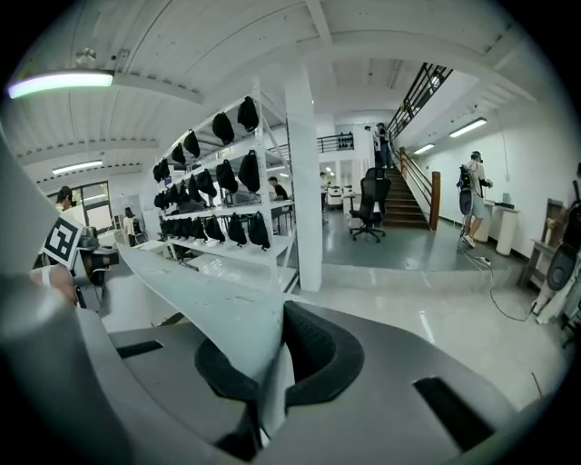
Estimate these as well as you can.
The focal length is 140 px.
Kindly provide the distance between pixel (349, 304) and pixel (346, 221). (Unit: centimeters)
about 260.3 centimeters

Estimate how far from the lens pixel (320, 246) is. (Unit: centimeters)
about 142.6 centimeters

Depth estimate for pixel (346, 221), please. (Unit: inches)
about 135.8 inches

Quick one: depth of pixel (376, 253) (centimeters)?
about 160.1 centimeters

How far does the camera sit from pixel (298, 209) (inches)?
about 51.4 inches

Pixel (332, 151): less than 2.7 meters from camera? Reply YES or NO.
NO

